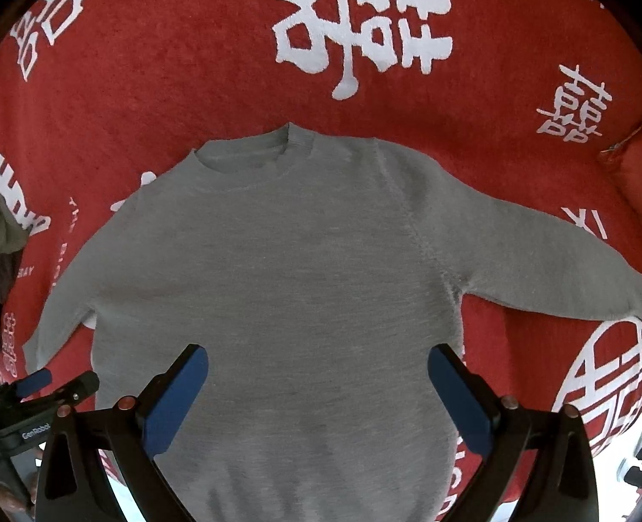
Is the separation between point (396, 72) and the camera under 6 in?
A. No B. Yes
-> A. No
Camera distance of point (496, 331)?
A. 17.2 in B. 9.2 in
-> B. 9.2 in
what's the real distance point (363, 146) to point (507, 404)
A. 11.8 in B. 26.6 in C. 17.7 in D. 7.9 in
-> A. 11.8 in
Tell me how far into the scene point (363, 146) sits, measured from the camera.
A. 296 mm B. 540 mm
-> A. 296 mm
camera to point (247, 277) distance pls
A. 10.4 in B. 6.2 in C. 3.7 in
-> A. 10.4 in
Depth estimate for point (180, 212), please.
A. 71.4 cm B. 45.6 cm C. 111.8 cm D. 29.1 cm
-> D. 29.1 cm
